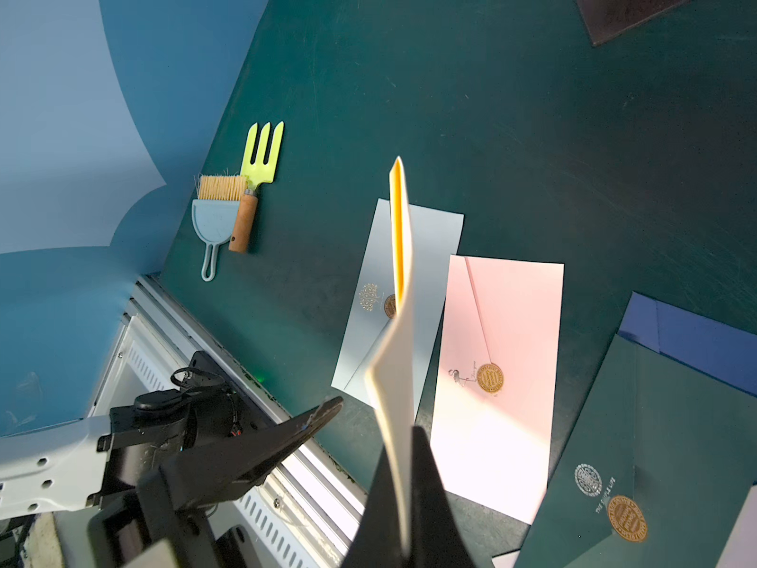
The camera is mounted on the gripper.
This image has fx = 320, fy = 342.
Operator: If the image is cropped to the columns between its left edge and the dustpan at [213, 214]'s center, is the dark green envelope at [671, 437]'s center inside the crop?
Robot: no
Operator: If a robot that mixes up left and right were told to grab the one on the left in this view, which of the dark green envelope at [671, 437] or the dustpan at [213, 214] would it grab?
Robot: the dark green envelope
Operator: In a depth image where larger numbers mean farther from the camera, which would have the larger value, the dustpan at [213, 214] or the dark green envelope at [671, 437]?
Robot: the dustpan
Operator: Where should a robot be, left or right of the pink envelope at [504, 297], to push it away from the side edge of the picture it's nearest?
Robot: right
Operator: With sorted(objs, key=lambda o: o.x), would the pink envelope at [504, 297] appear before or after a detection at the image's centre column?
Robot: after
